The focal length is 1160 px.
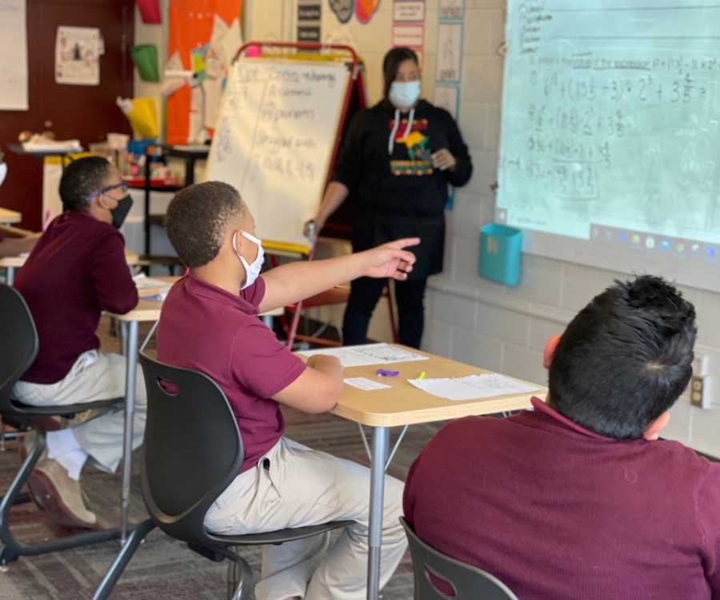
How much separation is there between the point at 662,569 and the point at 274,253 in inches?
175

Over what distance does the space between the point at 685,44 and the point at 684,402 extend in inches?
51.3

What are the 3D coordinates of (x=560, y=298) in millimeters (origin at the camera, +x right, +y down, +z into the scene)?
(822, -8, 4750)

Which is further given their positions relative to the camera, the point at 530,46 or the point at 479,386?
the point at 530,46

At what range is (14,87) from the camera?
8.05 metres

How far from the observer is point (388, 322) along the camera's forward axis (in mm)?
5875

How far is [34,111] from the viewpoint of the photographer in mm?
8180

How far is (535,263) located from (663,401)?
338 cm

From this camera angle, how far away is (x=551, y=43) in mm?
4660

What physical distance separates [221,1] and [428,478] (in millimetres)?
5902

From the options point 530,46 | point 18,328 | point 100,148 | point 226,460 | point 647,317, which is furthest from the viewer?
point 100,148

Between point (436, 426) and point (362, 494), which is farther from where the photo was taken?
point (436, 426)

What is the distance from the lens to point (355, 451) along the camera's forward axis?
4543 mm

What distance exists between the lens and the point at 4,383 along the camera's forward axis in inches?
129

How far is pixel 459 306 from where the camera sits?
17.6 feet

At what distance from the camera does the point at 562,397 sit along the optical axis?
60.6 inches

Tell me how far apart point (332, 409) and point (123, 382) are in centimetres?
132

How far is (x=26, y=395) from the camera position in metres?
3.42

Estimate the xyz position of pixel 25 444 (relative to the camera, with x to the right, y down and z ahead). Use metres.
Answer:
(-1.07, 0.46, 3.71)

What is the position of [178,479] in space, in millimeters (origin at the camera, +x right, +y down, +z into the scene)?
(-382, 379, 2443)

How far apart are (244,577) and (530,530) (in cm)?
105

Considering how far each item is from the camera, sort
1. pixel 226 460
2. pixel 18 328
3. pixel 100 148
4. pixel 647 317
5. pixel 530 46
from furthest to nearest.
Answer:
pixel 100 148 → pixel 530 46 → pixel 18 328 → pixel 226 460 → pixel 647 317

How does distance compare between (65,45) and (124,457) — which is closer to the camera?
(124,457)
